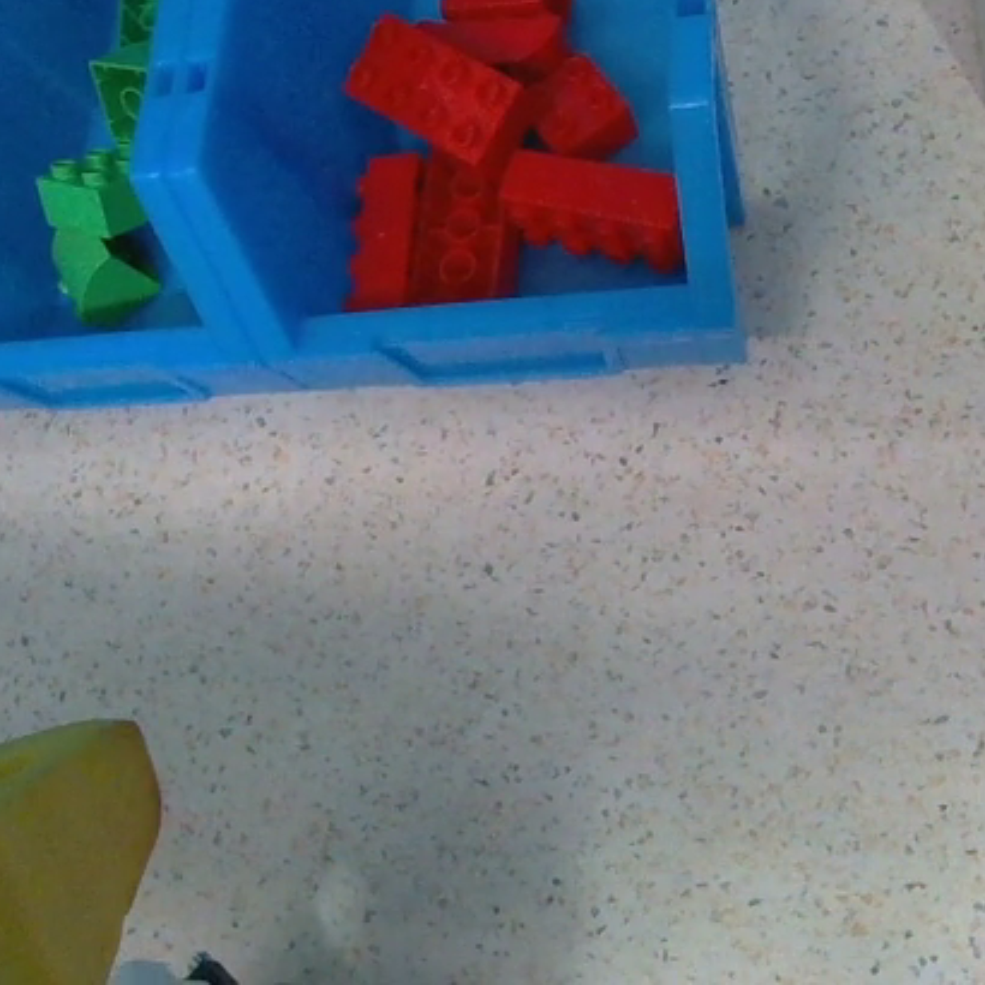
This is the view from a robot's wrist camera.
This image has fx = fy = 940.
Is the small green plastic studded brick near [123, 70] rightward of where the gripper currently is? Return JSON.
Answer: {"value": false}
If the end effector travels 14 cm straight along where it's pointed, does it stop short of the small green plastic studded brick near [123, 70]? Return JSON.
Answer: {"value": true}
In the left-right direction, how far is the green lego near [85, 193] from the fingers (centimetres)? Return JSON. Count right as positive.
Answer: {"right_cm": -19.8}
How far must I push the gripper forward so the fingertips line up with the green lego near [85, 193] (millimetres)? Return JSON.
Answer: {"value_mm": 284}
